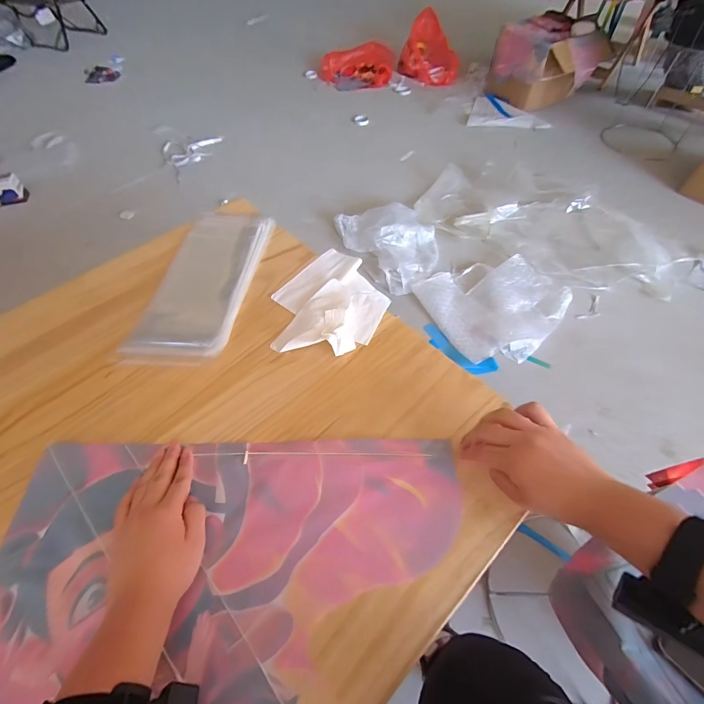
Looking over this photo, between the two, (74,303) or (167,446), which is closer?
(167,446)

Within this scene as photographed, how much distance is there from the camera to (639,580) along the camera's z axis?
1.086ft

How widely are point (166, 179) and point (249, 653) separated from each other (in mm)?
1823

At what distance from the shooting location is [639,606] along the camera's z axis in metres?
0.327

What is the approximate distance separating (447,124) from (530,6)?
0.815 m

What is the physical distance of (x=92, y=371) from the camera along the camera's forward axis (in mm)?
533

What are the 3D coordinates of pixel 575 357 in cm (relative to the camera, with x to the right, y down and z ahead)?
(67.4, 1.7, 106.8)

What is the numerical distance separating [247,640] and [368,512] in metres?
0.170

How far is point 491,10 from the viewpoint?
6.272ft

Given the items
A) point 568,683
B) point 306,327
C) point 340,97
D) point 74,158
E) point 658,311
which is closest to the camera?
point 306,327

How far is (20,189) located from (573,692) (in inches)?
97.25

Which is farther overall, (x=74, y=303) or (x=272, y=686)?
(x=74, y=303)

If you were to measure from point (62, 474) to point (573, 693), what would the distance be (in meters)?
0.992

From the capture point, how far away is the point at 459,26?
2.018 meters

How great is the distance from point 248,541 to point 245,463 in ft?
0.293

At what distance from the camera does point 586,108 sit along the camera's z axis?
176.9cm

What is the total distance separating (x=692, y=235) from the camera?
1.263 metres

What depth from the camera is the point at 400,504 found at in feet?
1.367

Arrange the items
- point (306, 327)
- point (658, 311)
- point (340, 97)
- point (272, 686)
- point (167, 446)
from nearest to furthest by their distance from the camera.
point (272, 686) → point (167, 446) → point (306, 327) → point (658, 311) → point (340, 97)

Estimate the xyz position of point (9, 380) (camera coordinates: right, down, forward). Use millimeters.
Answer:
(-507, 42, 525)

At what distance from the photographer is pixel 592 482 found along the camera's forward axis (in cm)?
32.2

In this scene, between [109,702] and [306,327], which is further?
[306,327]

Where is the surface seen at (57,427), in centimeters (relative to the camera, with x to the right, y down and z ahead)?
(-40.3, 10.3, 48.5)
